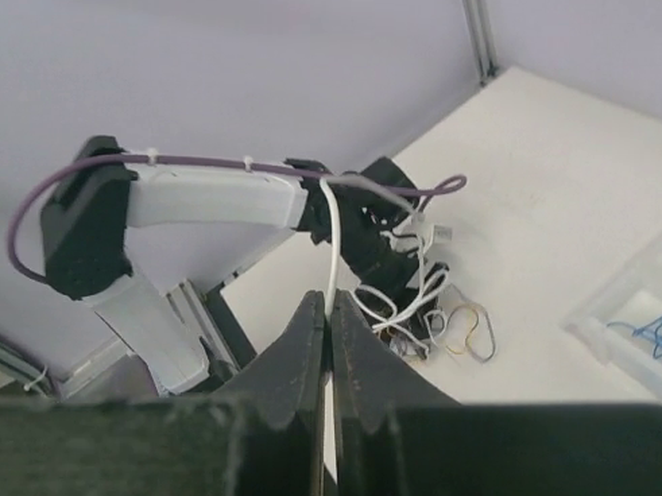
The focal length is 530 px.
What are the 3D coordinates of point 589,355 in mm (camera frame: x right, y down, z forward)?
(308, 127, 623)

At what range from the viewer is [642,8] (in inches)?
27.08

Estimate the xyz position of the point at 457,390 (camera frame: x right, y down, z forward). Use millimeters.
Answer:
(158, 177, 658)

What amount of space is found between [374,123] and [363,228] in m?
0.458

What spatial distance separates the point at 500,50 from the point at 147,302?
2.683ft

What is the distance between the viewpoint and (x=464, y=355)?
68.2 centimetres

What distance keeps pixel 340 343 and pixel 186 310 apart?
869 millimetres

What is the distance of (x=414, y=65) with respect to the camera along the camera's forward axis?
975 mm

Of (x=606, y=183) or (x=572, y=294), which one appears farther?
(x=606, y=183)

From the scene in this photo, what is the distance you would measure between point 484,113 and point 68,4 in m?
0.682

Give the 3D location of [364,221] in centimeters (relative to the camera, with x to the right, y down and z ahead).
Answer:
(3.9, -3.0, 60.0)

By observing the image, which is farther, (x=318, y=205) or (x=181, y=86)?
(x=181, y=86)

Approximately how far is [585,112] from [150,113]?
0.694 m

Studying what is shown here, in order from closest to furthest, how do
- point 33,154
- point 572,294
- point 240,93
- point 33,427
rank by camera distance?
1. point 33,427
2. point 572,294
3. point 33,154
4. point 240,93

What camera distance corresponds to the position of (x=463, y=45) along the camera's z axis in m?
1.006

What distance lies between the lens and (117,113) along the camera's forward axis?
752 millimetres

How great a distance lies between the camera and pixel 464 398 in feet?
2.124

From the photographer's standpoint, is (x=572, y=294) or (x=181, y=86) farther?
(x=181, y=86)

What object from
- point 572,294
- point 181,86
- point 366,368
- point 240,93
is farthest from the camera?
point 240,93

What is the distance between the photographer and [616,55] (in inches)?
30.50

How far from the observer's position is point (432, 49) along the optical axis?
0.973 metres

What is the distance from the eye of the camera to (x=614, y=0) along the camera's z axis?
717mm

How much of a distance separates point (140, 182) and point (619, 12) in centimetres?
68.7
